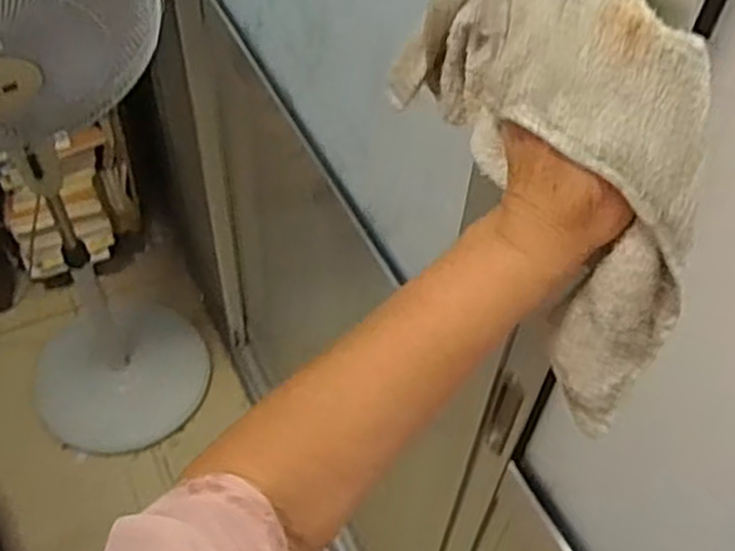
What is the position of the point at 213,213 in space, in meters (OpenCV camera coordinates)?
(-0.278, -0.111, 1.428)

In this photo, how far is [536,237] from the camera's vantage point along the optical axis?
40.4 cm

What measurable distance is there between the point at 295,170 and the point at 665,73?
44.08 inches

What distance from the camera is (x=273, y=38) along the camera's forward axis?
2.989ft

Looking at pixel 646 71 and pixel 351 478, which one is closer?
pixel 646 71

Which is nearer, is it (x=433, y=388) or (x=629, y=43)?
(x=629, y=43)

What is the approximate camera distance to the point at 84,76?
967 millimetres

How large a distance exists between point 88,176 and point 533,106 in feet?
4.79

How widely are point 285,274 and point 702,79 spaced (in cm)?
123.9

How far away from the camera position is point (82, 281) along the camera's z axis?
1.78 metres

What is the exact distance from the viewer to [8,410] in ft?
5.33

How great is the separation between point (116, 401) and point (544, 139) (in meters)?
1.47

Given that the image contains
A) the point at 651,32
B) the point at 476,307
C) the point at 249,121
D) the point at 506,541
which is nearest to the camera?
the point at 651,32

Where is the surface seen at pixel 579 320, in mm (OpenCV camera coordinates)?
(111, 24, 427)

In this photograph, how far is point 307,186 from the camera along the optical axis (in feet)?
4.78

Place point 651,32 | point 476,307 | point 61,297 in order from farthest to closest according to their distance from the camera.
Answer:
point 61,297
point 476,307
point 651,32

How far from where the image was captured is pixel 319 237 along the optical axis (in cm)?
152.0

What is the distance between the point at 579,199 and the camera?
38.2 cm

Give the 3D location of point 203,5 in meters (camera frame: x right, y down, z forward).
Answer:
(-0.238, -0.389, 1.149)

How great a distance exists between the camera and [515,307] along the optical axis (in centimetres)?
41.0

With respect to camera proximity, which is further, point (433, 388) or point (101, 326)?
point (101, 326)

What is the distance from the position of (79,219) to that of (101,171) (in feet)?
0.37

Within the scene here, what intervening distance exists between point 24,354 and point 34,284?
7.35 inches
